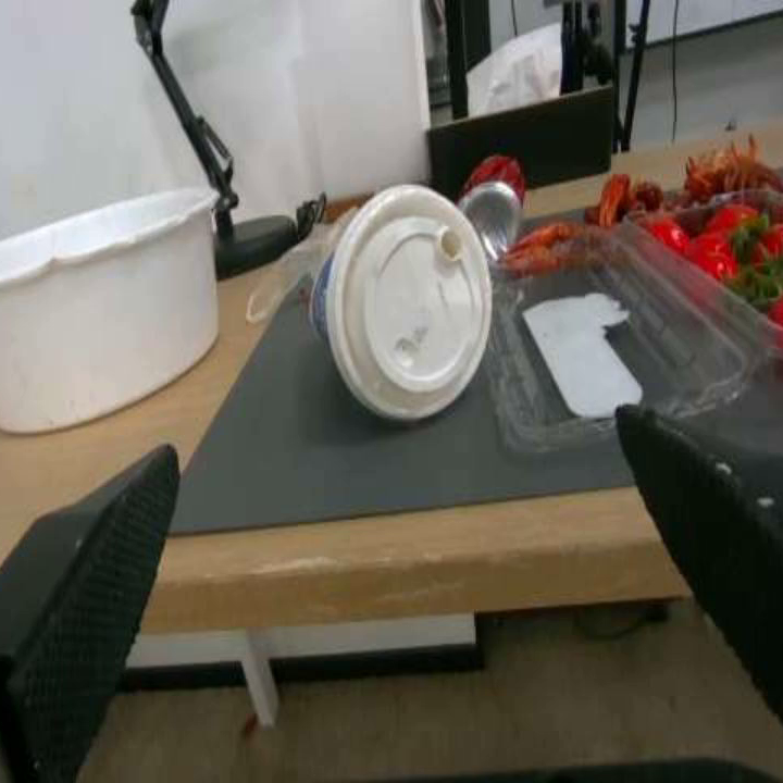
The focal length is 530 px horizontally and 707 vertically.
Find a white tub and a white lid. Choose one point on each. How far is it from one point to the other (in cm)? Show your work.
White tub: at (69, 319), depth ≈ 35.0 cm
White lid: at (410, 291), depth ≈ 26.0 cm
Gap across the image ≈ 21.6 cm
Depth gap = 35.0 - 26.0 = 9.0 cm
Straight-line distance = √(gap across the image² + depth gap²) = √(21.6² + 9.0²) = 23.4 cm
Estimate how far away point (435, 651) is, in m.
1.13
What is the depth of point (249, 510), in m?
0.26
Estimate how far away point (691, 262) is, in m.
0.31
